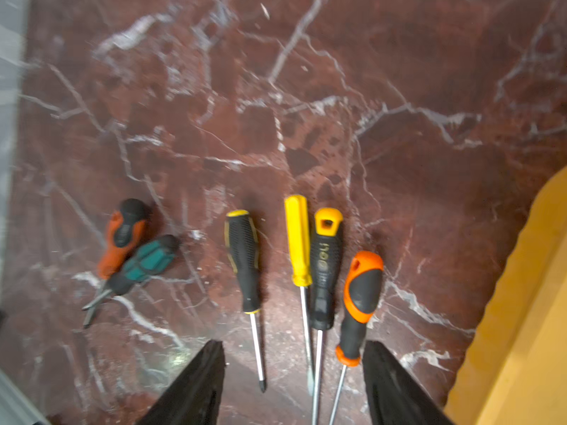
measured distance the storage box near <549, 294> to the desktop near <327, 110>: 16.3 cm
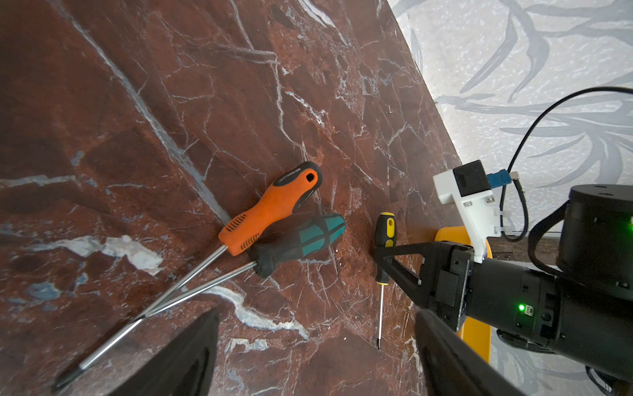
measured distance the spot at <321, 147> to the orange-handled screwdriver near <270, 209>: 10.3 cm
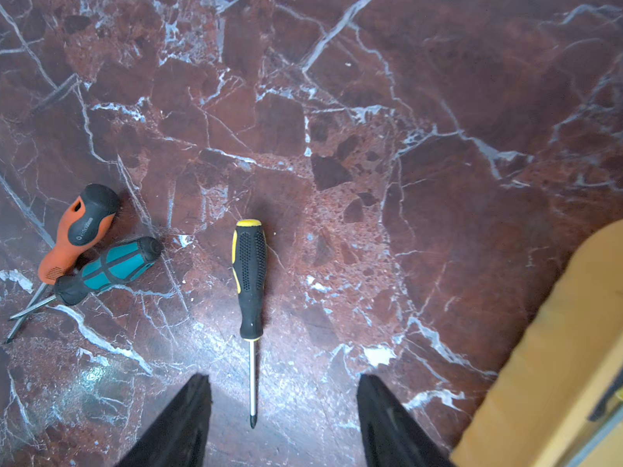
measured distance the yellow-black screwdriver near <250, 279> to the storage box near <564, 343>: 17.6 cm
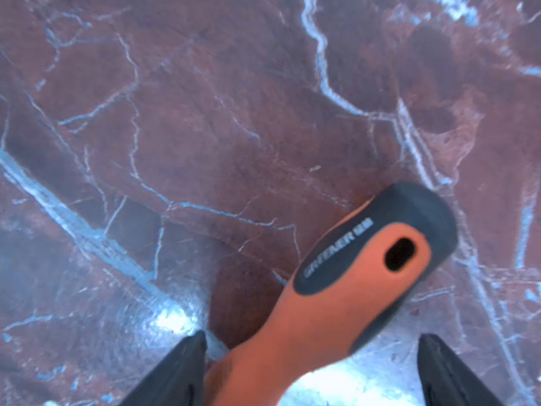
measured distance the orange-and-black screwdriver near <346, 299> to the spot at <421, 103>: 6.8 cm
